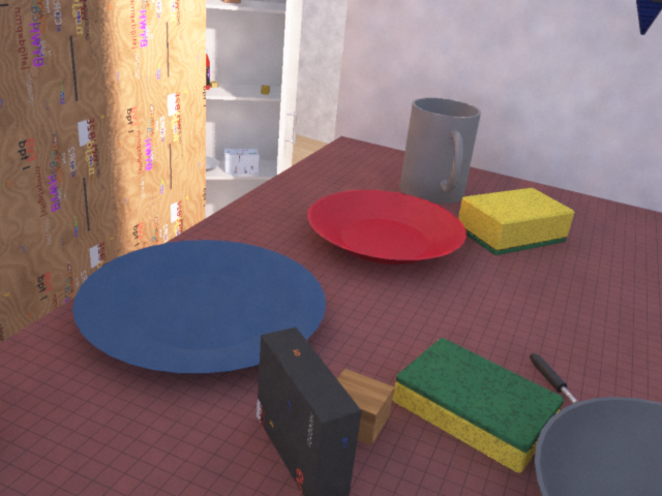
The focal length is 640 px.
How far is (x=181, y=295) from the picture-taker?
0.556 metres

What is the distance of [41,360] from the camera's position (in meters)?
0.472

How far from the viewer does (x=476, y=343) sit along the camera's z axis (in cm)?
53.7

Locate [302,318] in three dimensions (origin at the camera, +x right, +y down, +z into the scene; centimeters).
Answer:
(-2.3, 5.8, 52.4)

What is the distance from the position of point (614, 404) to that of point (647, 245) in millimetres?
394

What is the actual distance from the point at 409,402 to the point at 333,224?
0.940 feet

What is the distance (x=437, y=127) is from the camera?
29.82 inches

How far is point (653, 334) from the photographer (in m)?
0.574

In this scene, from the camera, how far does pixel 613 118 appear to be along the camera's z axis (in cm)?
82.8

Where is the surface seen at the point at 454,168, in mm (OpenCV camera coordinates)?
(146, -93, 742)

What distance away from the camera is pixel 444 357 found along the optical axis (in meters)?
0.475

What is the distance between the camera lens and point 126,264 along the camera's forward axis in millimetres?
574

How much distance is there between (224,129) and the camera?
2474 mm

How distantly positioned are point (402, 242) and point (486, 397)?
0.273 metres

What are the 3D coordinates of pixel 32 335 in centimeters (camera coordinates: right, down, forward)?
(-22.6, 6.6, 49.7)
